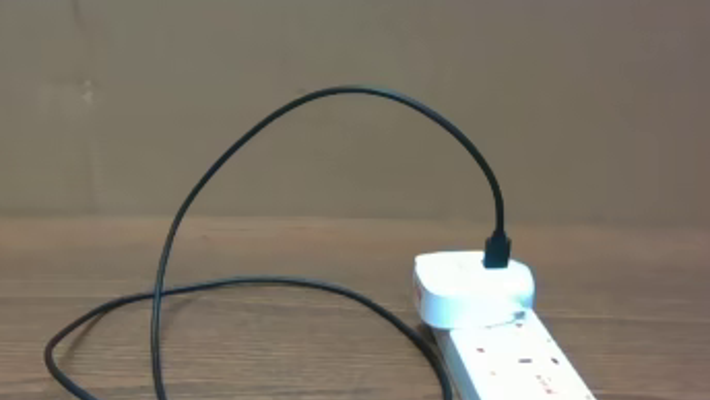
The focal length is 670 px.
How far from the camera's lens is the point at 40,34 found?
546mm

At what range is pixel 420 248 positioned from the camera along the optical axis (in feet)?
1.896

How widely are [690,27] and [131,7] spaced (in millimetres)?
450

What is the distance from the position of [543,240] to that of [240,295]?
275 millimetres

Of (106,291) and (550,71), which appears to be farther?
(550,71)

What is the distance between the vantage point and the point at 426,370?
0.422m

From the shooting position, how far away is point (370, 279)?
52.3cm

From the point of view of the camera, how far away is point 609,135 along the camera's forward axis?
62.3 centimetres

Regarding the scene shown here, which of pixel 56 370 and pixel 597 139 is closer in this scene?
pixel 56 370

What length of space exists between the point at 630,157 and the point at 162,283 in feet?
1.379

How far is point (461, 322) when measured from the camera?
16.50 inches

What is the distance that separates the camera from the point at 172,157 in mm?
597

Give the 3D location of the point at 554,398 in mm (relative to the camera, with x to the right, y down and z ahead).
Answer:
(103, 106, 370)

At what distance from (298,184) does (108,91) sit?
0.621 ft

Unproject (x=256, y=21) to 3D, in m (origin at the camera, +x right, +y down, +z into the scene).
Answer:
(-0.083, -0.148, 0.561)

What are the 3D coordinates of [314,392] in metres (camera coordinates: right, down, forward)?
(-0.024, 0.114, 0.392)

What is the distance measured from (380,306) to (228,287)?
114mm

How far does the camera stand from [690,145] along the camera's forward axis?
63.1 cm

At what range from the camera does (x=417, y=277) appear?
0.438 m

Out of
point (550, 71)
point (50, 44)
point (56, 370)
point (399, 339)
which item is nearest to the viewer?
point (56, 370)

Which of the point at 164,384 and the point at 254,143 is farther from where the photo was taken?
the point at 254,143

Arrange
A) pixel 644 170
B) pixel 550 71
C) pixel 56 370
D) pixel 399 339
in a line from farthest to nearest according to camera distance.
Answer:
1. pixel 644 170
2. pixel 550 71
3. pixel 399 339
4. pixel 56 370

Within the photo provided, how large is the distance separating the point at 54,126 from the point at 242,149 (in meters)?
0.173
